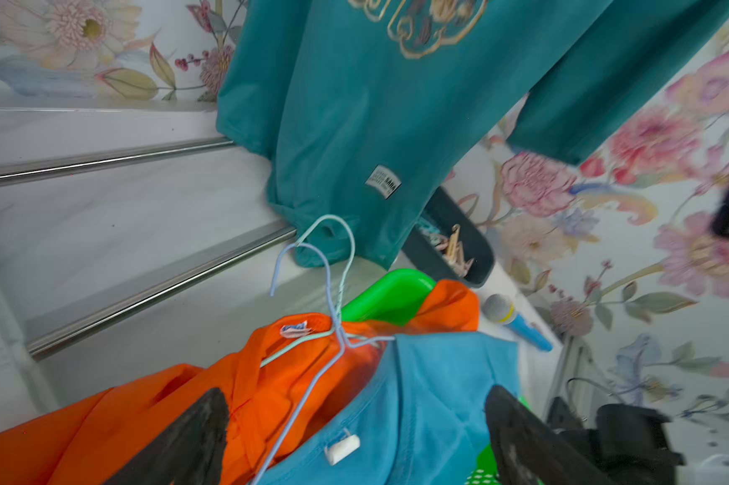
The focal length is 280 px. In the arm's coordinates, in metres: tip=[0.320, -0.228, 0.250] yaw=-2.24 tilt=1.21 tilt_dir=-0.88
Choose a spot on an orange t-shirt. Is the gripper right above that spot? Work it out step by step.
Orange t-shirt: at (64, 456)
Spot straight below the gripper: (261, 443)
Offset right in the picture ≈ -0.100 m
Offset up in the picture ≈ -0.009 m
Picture right, in the arm's axes = (cos(yaw), sin(yaw)) = (cos(-2.24), sin(-2.24)) = (-0.620, -0.784)
Picture up, in the arm's axes = (-sin(yaw), cos(yaw)) = (0.784, -0.620)
Move = offset right × picture right + offset up × picture up = -0.100 × (-0.620, -0.784) + (-0.009) × (0.784, -0.620) = (0.055, 0.084) m
Target = tip + move = (0.320, -0.228) + (0.055, 0.084) = (0.375, -0.144) m
Length of the move = √(0.055² + 0.084²) = 0.100 m
Lined up (within 0.02 m)? 0.100 ≥ 0.02, so no
